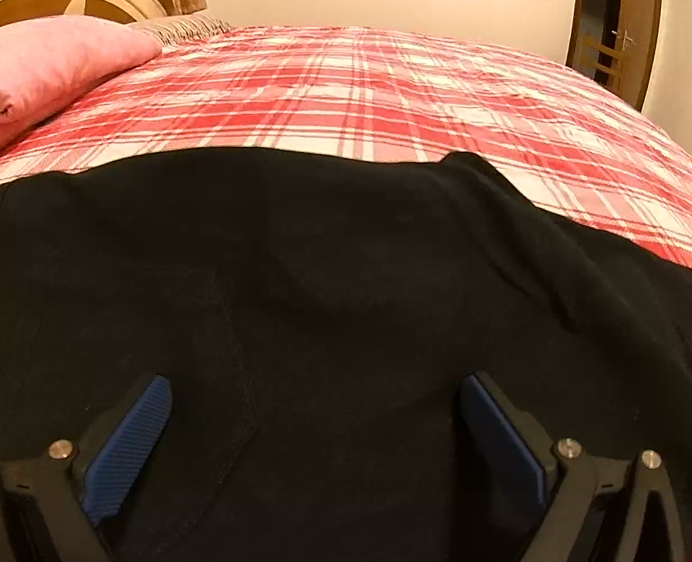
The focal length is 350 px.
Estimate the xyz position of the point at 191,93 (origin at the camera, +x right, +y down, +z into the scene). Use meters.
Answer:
(-0.189, -0.236, 0.356)

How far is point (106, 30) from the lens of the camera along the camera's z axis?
16.61 inches

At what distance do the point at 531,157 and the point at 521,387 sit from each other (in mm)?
252

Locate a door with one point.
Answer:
(633, 4)

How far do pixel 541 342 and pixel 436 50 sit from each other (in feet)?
2.748

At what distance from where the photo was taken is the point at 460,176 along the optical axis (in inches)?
6.18

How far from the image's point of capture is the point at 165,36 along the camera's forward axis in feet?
2.359

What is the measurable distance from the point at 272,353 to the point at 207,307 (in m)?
0.029

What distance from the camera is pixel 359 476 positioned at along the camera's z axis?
0.283 ft

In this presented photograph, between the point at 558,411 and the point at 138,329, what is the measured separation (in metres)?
0.151

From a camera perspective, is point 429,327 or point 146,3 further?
point 146,3

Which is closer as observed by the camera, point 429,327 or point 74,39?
point 429,327

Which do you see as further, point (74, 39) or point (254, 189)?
point (74, 39)

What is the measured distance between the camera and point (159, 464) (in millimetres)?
80

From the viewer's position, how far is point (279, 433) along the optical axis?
9.2 cm

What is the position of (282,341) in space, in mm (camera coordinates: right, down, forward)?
(-21, 20, 111)

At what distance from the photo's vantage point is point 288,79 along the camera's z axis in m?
0.391

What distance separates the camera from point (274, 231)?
0.428ft

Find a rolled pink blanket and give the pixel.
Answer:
(1, 83)
